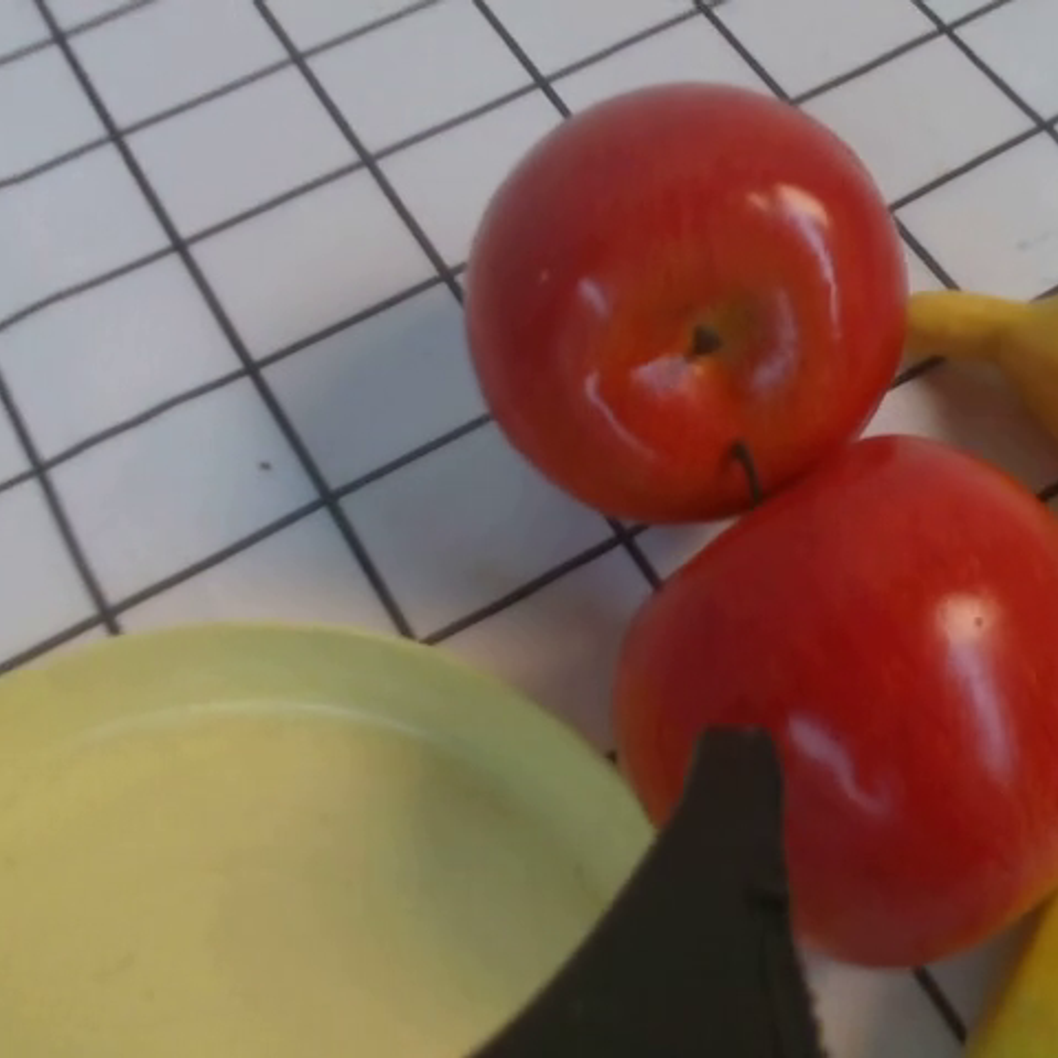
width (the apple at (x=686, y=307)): 7.2 centimetres
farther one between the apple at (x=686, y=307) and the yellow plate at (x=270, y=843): the yellow plate
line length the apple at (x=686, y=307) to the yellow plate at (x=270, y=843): 13.0 centimetres
